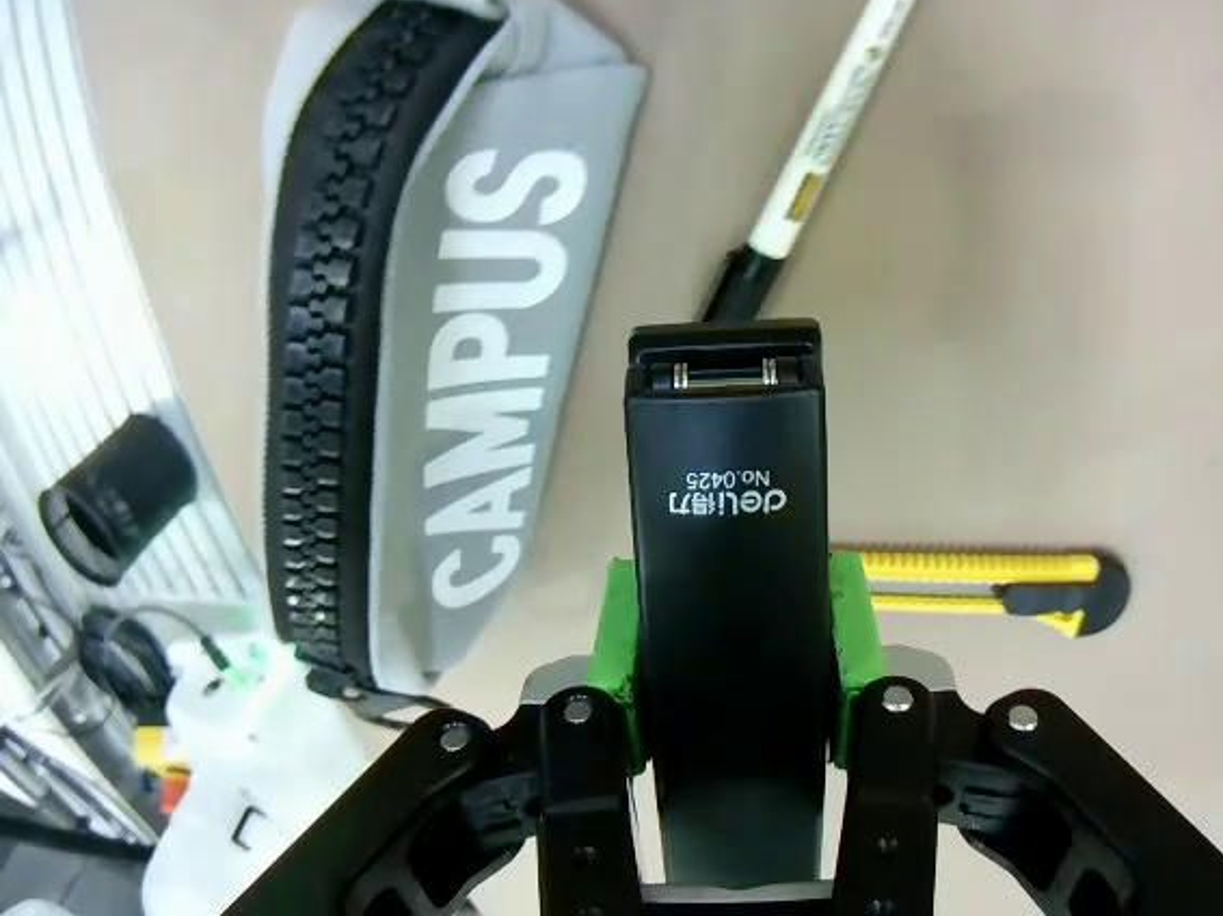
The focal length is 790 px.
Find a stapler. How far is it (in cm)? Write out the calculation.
Pixel: (727, 571)
Edge pixels: (640, 608), (830, 600)
Size in the image = sqrt((830 - 640)^2 + (608 - 600)^2) = 190 px
Physical size: about 2.9 cm
Depth = focal length * physical size / size in the image = 790 * 2.9 / 190 = 12.1 cm
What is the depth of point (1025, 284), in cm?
21.6
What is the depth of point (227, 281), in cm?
25.0
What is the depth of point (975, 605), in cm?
27.2
